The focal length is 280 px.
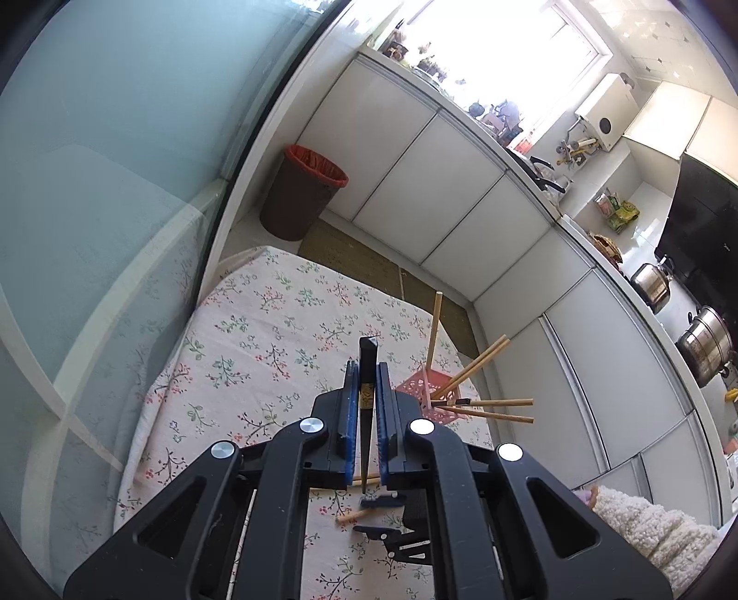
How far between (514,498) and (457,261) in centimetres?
142.3

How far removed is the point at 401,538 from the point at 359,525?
69 mm

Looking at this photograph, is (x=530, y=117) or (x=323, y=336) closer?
(x=323, y=336)

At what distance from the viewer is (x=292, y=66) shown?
18.4 centimetres

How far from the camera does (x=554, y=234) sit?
1173mm

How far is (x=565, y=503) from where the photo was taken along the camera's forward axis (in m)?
0.040

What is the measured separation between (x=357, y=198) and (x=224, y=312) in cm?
95.7

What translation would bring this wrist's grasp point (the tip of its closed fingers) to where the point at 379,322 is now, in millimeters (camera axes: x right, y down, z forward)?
(21, 7, 443)

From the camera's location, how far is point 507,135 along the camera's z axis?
1.391m

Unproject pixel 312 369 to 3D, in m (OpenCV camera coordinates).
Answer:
(-0.084, 0.101, 0.411)

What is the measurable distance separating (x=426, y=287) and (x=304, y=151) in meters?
0.908

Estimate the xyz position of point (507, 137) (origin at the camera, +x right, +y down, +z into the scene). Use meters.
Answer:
(0.856, -1.017, 1.397)

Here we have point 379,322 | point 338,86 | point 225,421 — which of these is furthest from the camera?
point 338,86

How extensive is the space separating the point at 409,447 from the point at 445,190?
48.83 inches

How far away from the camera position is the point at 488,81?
49.31 inches

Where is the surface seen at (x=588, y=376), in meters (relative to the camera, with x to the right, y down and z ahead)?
(0.775, 0.263, 0.756)

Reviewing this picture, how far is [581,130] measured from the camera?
1219 mm

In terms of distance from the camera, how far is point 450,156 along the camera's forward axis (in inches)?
41.08

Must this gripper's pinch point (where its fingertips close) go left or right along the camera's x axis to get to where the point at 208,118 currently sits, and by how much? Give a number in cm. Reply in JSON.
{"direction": "left", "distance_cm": 11.5}

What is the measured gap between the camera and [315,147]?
104.8cm

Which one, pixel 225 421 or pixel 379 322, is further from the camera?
pixel 379 322

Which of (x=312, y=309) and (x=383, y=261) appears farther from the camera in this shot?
(x=383, y=261)

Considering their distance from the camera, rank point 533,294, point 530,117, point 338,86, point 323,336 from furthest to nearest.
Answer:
point 530,117 > point 533,294 > point 338,86 > point 323,336

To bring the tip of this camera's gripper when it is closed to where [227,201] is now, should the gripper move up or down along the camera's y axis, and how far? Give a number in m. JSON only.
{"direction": "up", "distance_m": 0.144}

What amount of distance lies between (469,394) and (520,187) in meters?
1.000

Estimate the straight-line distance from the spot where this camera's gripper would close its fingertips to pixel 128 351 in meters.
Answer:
0.220

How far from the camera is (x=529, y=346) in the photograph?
3.505ft
